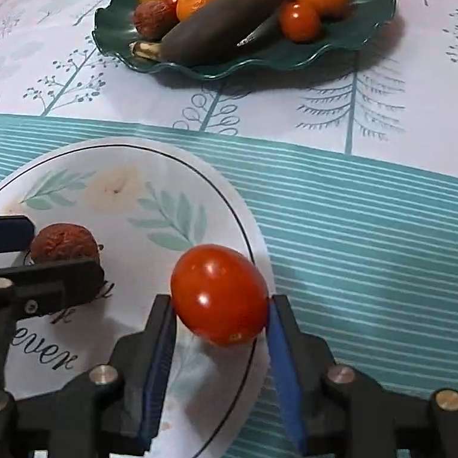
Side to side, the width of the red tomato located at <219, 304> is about 0.031 metres.
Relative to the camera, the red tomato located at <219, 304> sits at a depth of 0.109 metres.
